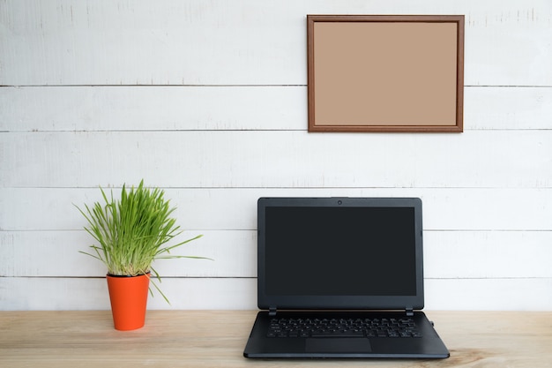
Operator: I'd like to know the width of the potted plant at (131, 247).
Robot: The width of the potted plant at (131, 247) is 24.4 centimetres.
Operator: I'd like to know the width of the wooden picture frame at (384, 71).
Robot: The width of the wooden picture frame at (384, 71) is 32.9 centimetres.
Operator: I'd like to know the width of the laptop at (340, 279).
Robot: The width of the laptop at (340, 279) is 34.0 centimetres.
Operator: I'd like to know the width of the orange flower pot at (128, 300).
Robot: The width of the orange flower pot at (128, 300) is 7.3 centimetres.
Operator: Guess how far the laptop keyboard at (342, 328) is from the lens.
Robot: In this image, the depth of the laptop keyboard at (342, 328) is roughly 132.7 centimetres.
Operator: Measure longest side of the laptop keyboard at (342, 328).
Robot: At full length, the laptop keyboard at (342, 328) measures close to 28.5 centimetres.
